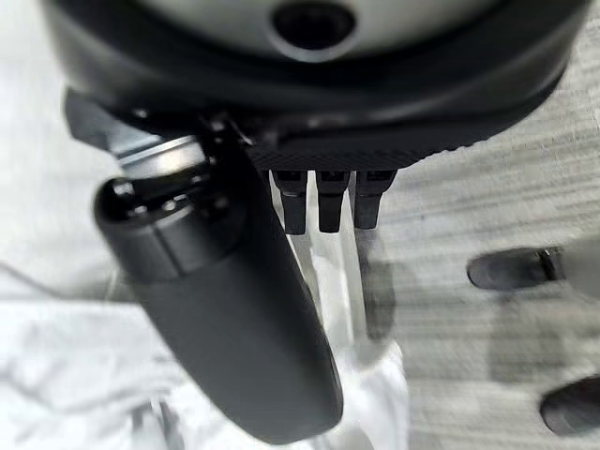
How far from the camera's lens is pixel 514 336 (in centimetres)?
52.4

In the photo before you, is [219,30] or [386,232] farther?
[386,232]

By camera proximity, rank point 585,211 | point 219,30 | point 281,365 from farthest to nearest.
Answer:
point 585,211 > point 281,365 > point 219,30

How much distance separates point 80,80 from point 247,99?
0.03 metres

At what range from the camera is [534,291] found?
1.690 feet

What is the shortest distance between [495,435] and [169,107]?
0.74 metres

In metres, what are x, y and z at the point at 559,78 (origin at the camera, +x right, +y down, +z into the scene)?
(0.062, -0.037, 0.067)

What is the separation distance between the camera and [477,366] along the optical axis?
541mm

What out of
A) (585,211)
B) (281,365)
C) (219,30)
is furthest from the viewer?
(585,211)

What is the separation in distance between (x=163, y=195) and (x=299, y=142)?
0.03m

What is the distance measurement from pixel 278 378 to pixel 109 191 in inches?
2.83

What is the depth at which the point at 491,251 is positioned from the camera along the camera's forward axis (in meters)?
0.54

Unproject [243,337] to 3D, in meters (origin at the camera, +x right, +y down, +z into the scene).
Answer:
(-0.016, 0.029, 0.081)

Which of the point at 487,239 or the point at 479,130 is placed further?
the point at 487,239

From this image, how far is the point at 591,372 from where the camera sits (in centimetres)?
47.7

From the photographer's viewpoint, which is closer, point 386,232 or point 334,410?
point 334,410

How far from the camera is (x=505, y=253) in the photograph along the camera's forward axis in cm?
51.4

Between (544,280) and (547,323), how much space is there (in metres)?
0.10

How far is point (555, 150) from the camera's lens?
0.52 meters

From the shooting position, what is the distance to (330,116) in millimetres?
61

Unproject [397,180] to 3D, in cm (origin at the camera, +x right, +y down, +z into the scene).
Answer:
(21.4, -11.7, 61.3)

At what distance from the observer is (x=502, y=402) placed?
0.53 metres
